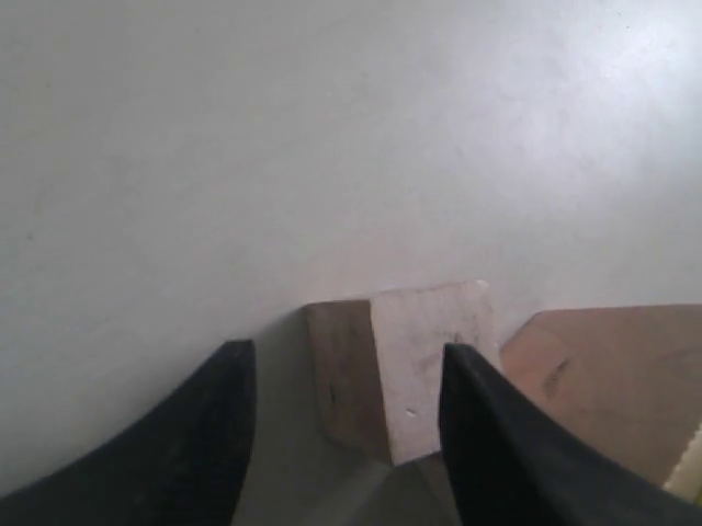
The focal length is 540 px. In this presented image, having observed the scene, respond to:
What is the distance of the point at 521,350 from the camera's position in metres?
0.190

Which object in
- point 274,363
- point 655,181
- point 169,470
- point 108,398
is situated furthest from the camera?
point 655,181

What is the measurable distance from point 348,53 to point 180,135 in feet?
0.221

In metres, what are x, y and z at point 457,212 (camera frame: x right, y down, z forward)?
(0.040, -0.010, 0.200)

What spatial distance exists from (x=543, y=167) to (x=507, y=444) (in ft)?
0.553

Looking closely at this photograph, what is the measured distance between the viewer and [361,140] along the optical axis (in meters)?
0.184

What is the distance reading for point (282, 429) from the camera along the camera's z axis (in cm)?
15.6

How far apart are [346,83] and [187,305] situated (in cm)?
9.1

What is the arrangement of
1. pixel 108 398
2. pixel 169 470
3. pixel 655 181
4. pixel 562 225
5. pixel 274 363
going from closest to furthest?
pixel 169 470 < pixel 108 398 < pixel 274 363 < pixel 562 225 < pixel 655 181

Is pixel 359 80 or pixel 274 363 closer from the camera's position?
pixel 274 363

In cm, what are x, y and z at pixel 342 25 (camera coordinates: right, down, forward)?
(-0.2, -7.4, 18.7)

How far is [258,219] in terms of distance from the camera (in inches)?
6.39

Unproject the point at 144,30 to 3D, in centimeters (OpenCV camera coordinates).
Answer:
(-5.8, -5.9, 15.4)

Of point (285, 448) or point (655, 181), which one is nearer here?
point (285, 448)

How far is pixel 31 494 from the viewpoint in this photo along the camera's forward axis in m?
0.062

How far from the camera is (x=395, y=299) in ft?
0.433

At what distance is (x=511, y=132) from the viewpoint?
0.721 feet

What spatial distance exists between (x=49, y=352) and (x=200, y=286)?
3.9 centimetres

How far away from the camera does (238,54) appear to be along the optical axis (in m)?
0.167

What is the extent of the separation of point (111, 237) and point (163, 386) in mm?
41

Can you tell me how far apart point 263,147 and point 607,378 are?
119 millimetres

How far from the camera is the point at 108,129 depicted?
0.478 feet

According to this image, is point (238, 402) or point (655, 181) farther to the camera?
point (655, 181)
